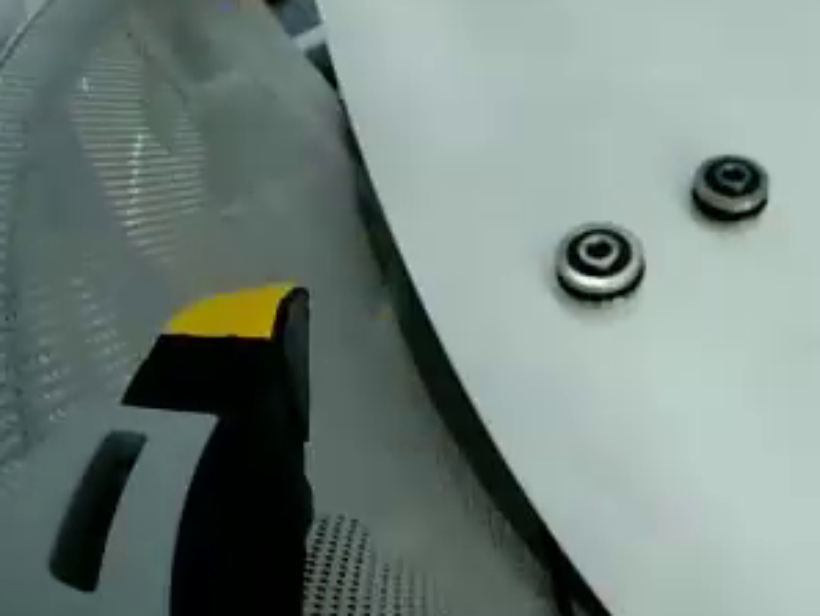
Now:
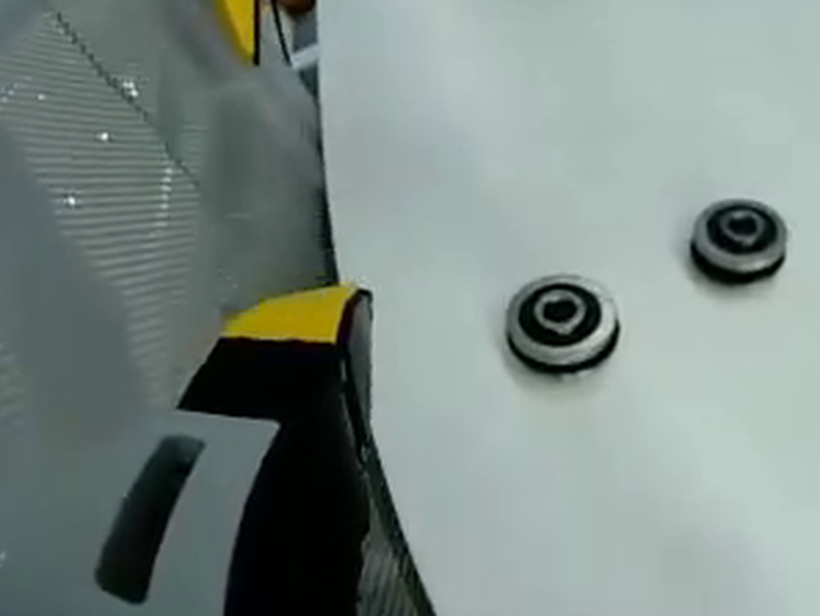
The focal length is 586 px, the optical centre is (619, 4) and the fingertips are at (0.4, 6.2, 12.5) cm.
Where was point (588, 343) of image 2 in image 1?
[622, 275]
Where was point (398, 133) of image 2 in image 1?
[419, 108]
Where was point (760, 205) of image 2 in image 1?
[746, 159]
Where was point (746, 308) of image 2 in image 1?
[742, 243]
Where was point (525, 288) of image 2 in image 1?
[570, 233]
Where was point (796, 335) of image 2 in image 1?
[786, 268]
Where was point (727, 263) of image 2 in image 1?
[723, 206]
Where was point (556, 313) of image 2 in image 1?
[596, 252]
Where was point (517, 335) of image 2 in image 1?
[565, 271]
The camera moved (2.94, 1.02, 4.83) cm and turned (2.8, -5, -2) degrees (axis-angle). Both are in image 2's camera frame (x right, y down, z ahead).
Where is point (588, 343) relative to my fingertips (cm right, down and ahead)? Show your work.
In image 1: (622, 275)
Lens distortion: large, but it has little effect on this depth
With the camera's turn undone = (622, 275) rotated by (-2.8, 5, 2) degrees = (664, 313)
Shift in x = 664 - 588 = 76 px
Pixels from centre = 664 - 619 = 45 px
Depth = (focal length × move right - pixels from centre × move ahead) / shift = (586 × 2.94 - 45 × 4.83) / 76 = (1722.84 - 217.35) / 76 = 1505.49 / 76 = 19.8 cm
Right of the camera ≈ -1.2 cm
Down from the camera ≈ 13.0 cm
Offset = (right, down, depth) - fingertips = (-1.2, 13.0, 19.8) - (0.4, 6.2, 12.5) = (-1.6, 6.8, 7.3) cm
Between the fingers? no
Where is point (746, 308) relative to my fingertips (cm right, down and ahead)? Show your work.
In image 1: (742, 243)
Lens distortion: too large to triangulate
Depth ≈ 21.3 cm
Right of the camera ≈ 5.2 cm
Down from the camera ≈ 12.4 cm
Offset = (right, down, depth) - fingertips = (5.2, 12.4, 21.3) - (0.4, 6.2, 12.5) = (4.8, 6.2, 8.8) cm
Between the fingers? no
